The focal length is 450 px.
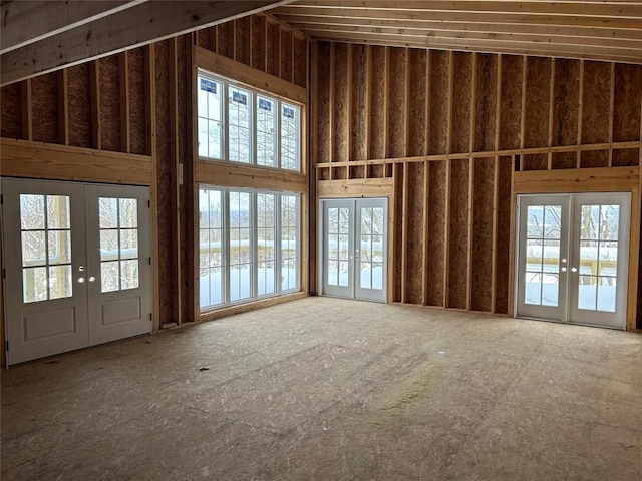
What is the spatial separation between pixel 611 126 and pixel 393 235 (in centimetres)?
387

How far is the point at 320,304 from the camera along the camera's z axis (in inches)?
339

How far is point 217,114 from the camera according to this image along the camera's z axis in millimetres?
7395

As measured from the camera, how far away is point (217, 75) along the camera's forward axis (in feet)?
23.8

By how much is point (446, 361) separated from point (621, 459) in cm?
221

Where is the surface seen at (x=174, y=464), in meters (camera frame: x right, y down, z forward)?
(-0.97, 1.48, 2.96)

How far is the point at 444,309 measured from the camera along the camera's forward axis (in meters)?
8.13

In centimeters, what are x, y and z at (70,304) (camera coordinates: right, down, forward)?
(-301, 77, 539)

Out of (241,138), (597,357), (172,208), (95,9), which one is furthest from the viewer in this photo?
(241,138)

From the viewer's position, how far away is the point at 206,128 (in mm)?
7211

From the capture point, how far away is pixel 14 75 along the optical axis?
384 centimetres

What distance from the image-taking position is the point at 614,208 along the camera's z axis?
6797mm

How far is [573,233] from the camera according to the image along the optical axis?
23.1ft

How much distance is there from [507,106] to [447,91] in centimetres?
106

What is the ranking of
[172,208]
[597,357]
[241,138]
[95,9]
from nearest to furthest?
[95,9] → [597,357] → [172,208] → [241,138]

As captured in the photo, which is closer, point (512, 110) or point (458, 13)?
point (458, 13)

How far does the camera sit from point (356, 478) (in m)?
2.80

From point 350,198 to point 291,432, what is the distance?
6.23 meters

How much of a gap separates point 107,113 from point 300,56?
4.45m

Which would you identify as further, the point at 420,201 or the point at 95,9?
the point at 420,201

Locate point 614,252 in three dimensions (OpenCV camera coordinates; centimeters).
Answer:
(443, 17, 678)

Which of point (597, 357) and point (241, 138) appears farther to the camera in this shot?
point (241, 138)

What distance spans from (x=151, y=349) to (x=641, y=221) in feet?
23.4
